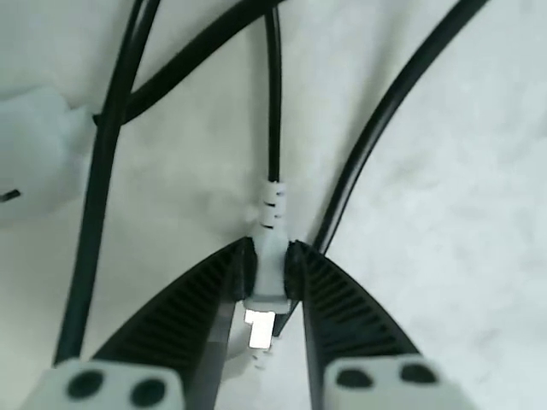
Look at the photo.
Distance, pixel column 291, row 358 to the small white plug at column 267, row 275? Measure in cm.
Around 4.4 cm.
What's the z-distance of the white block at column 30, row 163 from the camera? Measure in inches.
Around 4.3 in.
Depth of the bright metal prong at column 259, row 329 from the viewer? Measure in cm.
Around 13.1 cm.
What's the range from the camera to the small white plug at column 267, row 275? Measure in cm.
Around 12.3 cm.
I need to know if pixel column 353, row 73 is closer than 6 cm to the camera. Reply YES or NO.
NO.
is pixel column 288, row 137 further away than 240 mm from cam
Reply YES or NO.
NO.
